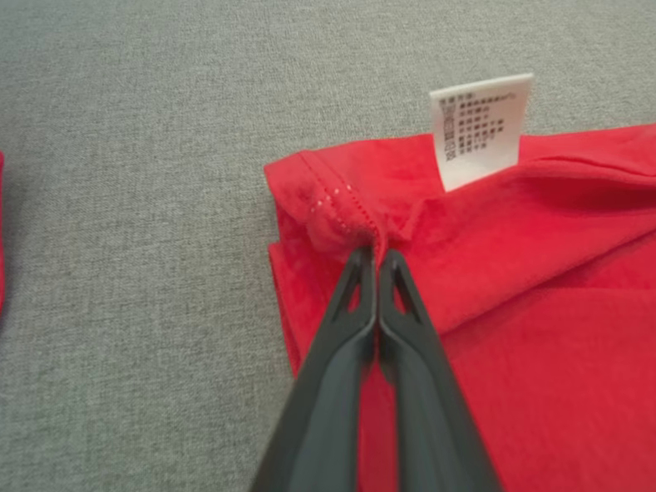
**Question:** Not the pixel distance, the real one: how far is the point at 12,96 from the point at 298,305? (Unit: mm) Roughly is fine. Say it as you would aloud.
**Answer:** one hundred seventy-six millimetres

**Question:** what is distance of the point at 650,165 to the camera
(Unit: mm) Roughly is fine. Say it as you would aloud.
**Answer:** one hundred fifty-three millimetres

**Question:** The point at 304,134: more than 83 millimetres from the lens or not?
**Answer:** yes

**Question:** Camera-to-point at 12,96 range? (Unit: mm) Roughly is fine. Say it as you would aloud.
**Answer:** one hundred ninety-six millimetres

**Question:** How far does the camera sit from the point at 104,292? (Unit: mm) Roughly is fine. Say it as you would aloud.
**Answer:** one hundred forty-two millimetres

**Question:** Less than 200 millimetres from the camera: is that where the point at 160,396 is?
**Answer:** yes

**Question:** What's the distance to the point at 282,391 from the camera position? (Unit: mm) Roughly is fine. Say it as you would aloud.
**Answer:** one hundred twenty-seven millimetres

